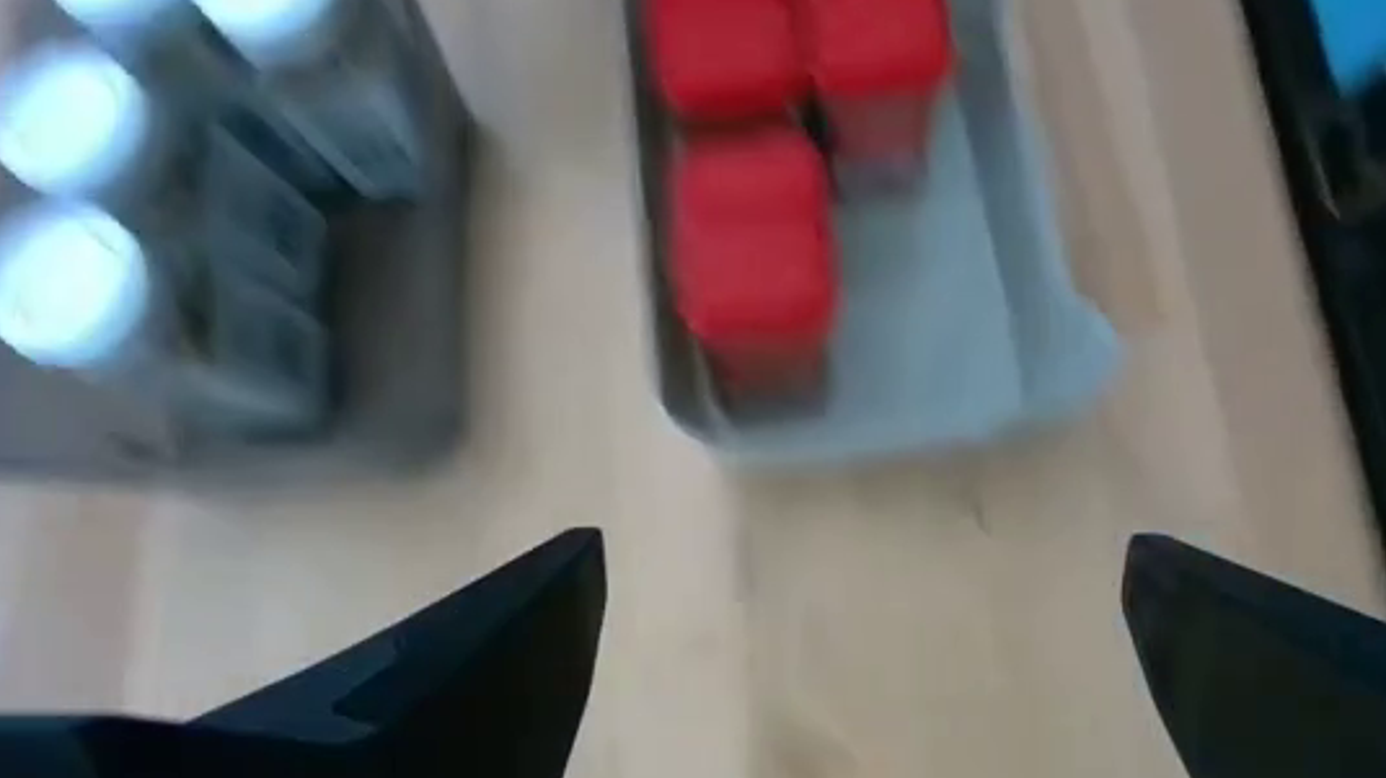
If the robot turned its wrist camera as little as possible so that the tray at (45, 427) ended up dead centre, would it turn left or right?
left
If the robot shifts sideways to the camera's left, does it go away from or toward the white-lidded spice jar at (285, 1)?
toward
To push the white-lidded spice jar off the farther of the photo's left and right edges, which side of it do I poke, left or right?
left
